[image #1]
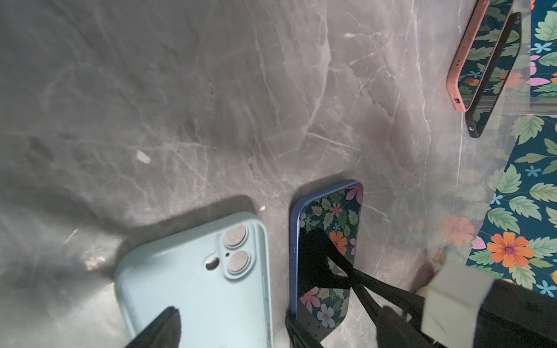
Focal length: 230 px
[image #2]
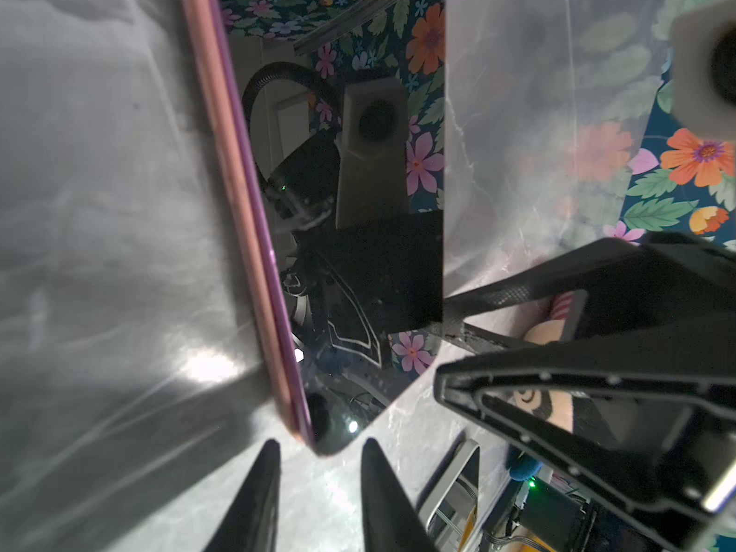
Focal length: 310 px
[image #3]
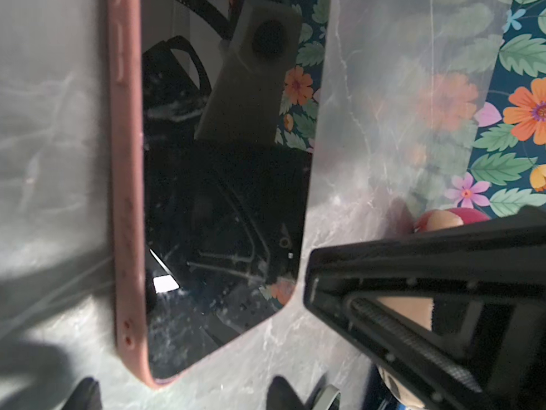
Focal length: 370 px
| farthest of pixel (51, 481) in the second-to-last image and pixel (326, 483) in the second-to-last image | Pixel (326, 483) in the second-to-last image |
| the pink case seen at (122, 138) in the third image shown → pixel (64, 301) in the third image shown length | 40mm |
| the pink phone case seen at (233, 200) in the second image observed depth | 71mm |
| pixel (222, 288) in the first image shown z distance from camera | 138mm |
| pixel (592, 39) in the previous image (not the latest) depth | 240mm |
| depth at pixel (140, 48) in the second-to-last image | 54mm |
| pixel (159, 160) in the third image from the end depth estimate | 103mm |
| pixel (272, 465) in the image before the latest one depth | 77mm |
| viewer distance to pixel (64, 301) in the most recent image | 84mm |
